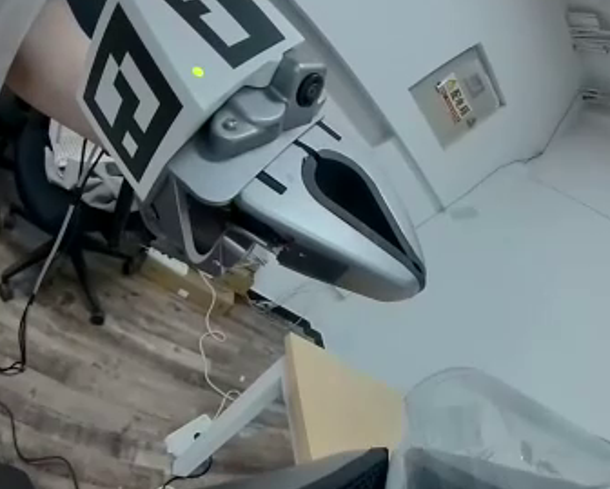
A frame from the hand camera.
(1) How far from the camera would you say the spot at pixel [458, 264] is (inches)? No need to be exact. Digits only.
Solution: 60
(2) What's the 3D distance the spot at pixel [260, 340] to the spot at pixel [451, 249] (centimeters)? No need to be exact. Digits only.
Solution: 135
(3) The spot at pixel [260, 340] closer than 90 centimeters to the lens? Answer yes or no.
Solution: No
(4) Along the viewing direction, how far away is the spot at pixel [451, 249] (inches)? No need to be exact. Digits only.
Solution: 64
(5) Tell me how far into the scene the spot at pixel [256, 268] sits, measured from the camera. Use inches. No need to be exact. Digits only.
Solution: 67
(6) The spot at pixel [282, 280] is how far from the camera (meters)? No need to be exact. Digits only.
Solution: 1.90
